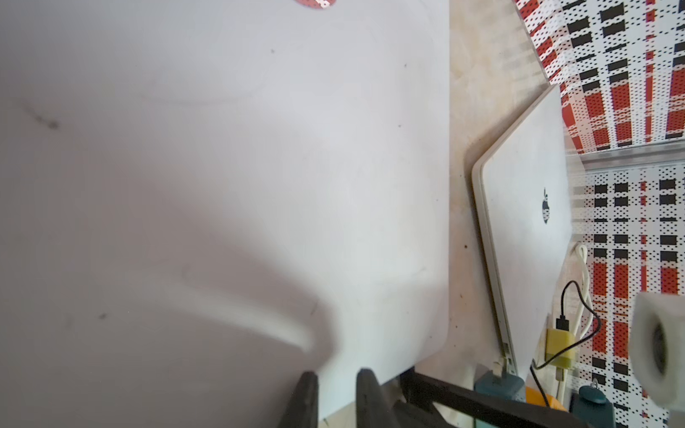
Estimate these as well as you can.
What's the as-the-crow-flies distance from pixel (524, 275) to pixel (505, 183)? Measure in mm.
94 millimeters

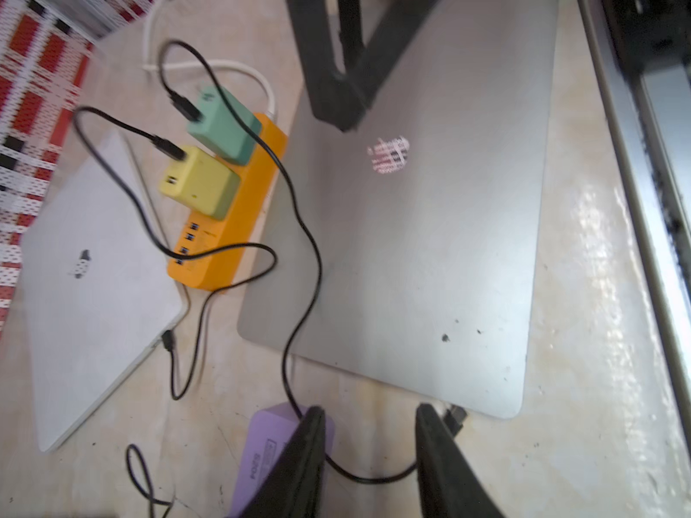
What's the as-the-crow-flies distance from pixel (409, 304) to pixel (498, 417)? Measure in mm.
78 millimeters

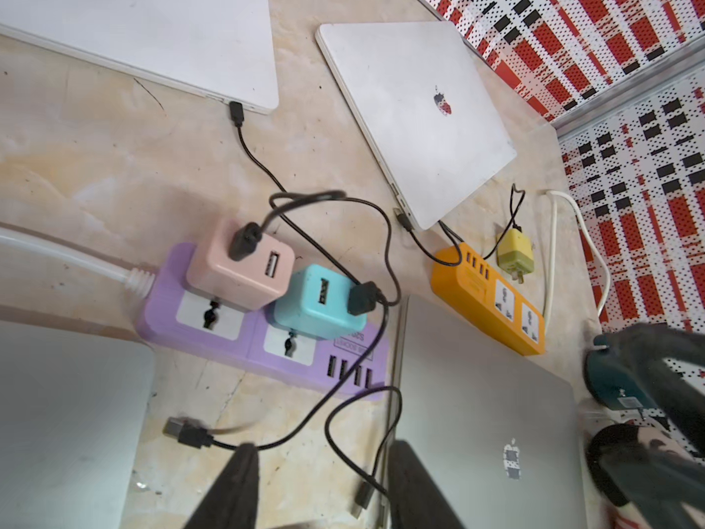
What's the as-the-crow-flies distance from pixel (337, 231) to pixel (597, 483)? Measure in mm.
445 millimeters

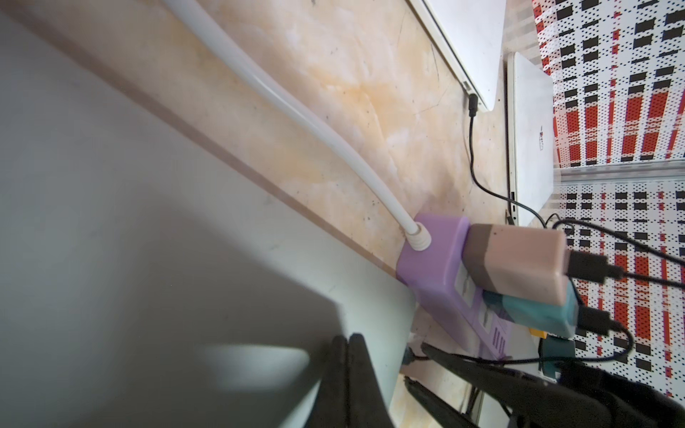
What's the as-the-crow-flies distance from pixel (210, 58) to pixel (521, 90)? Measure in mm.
358 millimeters

